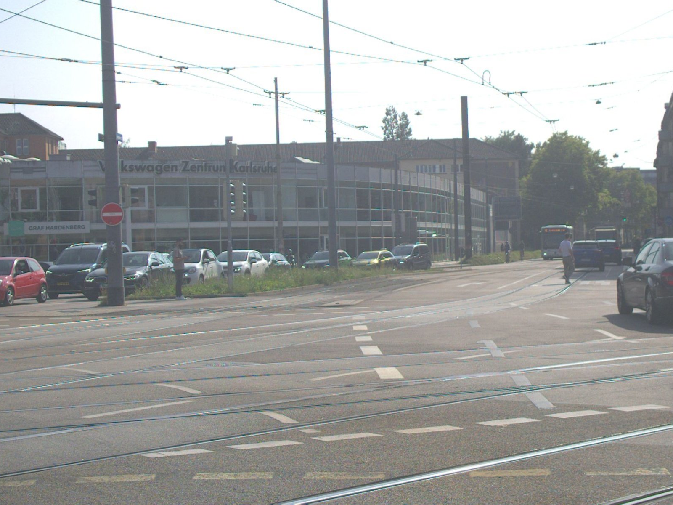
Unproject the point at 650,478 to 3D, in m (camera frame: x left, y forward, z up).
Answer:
(-1.91, 8.82, -1.36)

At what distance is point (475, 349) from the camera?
19.9 m

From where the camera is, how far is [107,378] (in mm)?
16726

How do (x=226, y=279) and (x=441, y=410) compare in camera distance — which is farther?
(x=226, y=279)

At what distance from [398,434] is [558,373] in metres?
5.54

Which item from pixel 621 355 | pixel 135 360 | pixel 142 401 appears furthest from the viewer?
pixel 135 360

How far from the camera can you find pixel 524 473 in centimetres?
902

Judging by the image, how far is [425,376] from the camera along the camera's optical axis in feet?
52.2

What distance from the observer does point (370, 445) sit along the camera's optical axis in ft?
34.6

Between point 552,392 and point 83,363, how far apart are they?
287 inches

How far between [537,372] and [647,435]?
17.8 ft

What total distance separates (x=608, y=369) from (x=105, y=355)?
756cm

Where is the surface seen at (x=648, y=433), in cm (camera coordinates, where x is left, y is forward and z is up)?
(-237, 1099, -136)

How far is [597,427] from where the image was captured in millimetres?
11257

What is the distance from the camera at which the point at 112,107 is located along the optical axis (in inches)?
1516

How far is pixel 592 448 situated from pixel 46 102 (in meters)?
30.4

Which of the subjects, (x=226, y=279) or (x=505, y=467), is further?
(x=226, y=279)

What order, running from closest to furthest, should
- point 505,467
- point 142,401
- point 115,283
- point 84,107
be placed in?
1. point 505,467
2. point 142,401
3. point 84,107
4. point 115,283

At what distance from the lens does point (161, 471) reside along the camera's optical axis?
942 centimetres

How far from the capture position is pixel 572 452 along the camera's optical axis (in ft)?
33.1

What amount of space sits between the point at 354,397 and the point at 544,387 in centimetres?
203

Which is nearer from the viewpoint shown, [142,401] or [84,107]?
[142,401]

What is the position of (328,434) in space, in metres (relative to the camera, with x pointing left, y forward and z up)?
(0.06, 11.25, -1.41)
